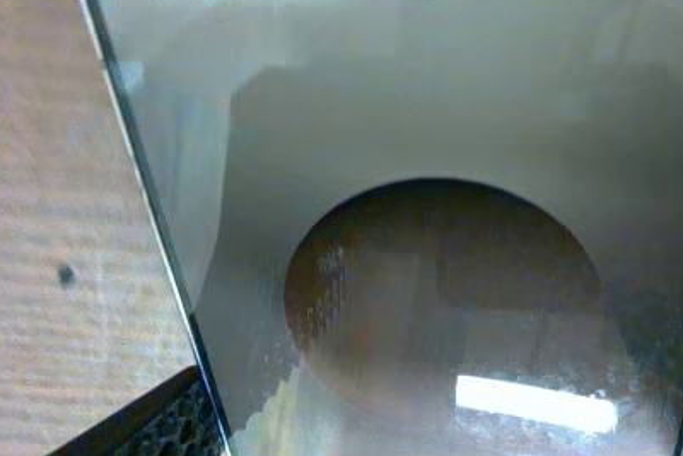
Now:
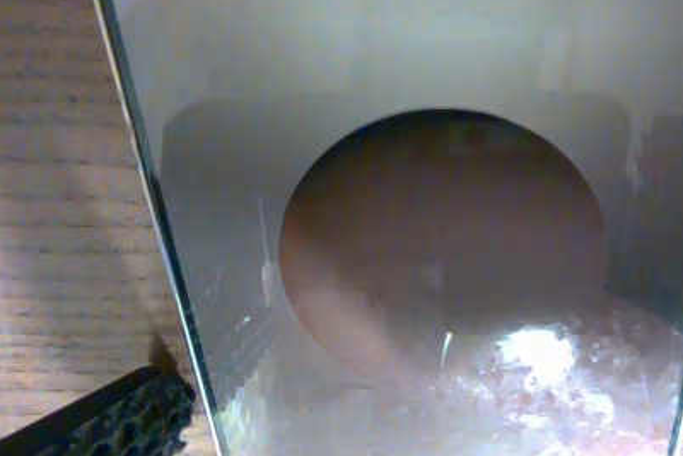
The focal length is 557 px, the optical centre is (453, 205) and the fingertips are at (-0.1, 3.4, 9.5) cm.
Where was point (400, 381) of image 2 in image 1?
[402, 418]
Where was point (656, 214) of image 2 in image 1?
[652, 279]
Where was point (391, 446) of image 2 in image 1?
out of view
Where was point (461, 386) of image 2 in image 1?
[460, 426]
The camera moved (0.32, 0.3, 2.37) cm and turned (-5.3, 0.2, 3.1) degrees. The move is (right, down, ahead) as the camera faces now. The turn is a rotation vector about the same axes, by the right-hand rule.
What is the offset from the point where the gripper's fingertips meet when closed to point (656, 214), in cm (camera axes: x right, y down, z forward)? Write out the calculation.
Same point in image 1: (652, 279)
Lens distortion: small
Corrected for the turn = (652, 279) rotated by (5.3, -0.2, -3.1) degrees = (651, 216)
Shift in x = 651 - 656 = -5 px, too small to triangulate
Estimated depth ≈ 8.5 cm
Right of the camera = (x - centre x) · depth / focal length = (656 - 453) · 8.5 / 557 = 3.1 cm
Down from the camera = (y - centre y) · depth / focal length = (214 - 205) · 8.5 / 557 = 0.1 cm
From the fingertips = (right, down, depth) - fingertips = (3.1, 0.1, 8.5) - (-0.1, 3.4, 9.5) = (3.2, -3.3, -1.0) cm
If I closed now, would that point be between the fingertips? no
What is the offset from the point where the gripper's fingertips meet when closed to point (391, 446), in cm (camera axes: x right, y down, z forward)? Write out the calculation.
Same point in image 1: out of view, so can't triangulate
Estimated depth ≈ 10.3 cm
Right of the camera = (x - centre x) · depth / focal length = (391 - 453) · 10.3 / 557 = -1.1 cm
Down from the camera = (y - centre y) · depth / focal length = (446 - 205) · 10.3 / 557 = 4.5 cm
From the fingertips = (right, down, depth) - fingertips = (-1.1, 4.5, 10.3) - (-0.1, 3.4, 9.5) = (-1.0, 1.1, 0.8) cm
If I closed now, would that point be between the fingertips? maybe
